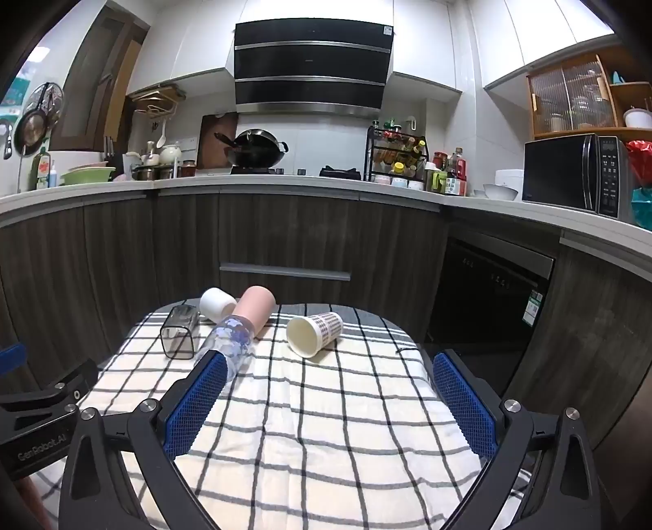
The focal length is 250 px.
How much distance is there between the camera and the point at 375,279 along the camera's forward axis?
1062 millimetres

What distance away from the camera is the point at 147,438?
0.151 ft

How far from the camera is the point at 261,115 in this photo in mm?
1301

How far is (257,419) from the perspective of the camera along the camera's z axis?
27.1 centimetres

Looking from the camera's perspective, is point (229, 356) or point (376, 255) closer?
point (229, 356)

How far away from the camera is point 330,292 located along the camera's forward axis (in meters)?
1.081

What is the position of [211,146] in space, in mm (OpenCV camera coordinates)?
(-767, -870, 1330)

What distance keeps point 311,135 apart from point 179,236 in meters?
0.971

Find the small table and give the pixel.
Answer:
(420, 350)

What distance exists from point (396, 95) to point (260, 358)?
62.69 inches

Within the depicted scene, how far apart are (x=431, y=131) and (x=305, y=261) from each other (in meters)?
1.092

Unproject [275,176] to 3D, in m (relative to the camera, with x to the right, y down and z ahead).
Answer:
(-0.211, -0.402, 0.902)

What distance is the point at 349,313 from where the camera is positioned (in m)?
0.586

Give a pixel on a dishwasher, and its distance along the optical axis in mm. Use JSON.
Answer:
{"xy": [493, 294], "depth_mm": 640}

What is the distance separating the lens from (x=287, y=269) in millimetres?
1050

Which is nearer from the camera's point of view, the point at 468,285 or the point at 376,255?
the point at 468,285

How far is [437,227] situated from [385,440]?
92.9 cm

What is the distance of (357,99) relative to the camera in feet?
3.818

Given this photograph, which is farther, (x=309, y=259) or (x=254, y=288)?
(x=309, y=259)
